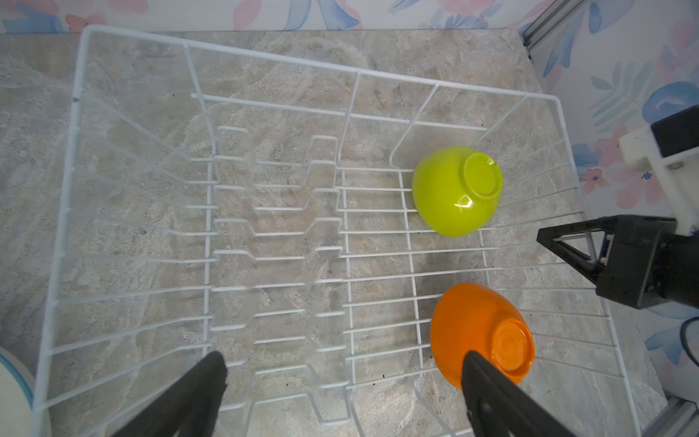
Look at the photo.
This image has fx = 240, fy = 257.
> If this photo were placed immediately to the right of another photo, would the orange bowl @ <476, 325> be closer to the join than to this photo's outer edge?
No
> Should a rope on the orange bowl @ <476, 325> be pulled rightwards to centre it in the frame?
No
